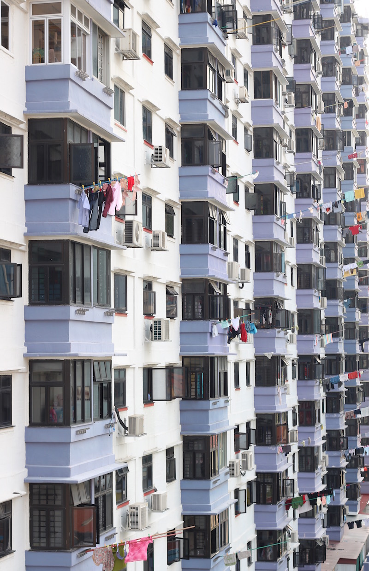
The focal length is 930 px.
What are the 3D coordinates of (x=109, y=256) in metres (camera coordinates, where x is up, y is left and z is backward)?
(0.62, 1.61, -19.97)

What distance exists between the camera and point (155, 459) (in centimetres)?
2473

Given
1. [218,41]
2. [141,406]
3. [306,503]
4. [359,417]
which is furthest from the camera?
[359,417]

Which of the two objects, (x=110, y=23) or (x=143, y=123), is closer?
(x=110, y=23)

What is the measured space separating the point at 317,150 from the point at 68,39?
112 feet

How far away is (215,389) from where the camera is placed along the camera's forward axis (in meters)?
28.0

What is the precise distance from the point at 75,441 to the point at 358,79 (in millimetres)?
58874

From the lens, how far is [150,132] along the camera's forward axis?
82.3 ft

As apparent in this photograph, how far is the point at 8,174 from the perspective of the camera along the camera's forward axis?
17.1 meters

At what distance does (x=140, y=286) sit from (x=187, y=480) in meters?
6.41

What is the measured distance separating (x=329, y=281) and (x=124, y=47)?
36959mm

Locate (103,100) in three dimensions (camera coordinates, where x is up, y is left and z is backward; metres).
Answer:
(3.86, 1.70, -19.42)

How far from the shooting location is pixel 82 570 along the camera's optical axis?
17.9 m

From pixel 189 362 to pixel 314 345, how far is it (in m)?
20.6

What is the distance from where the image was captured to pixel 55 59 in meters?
17.8

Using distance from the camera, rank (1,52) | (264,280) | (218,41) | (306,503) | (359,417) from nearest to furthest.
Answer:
(1,52) < (218,41) < (264,280) < (306,503) < (359,417)

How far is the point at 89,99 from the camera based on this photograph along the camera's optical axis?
738 inches

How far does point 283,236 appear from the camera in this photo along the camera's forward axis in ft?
129

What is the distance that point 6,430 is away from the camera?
16891 mm

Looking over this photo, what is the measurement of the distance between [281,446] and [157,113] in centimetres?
1731

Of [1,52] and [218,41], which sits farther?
[218,41]

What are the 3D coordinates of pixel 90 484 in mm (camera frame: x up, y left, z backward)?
(-3928, 1852, -18375)

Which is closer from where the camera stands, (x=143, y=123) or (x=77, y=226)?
(x=77, y=226)
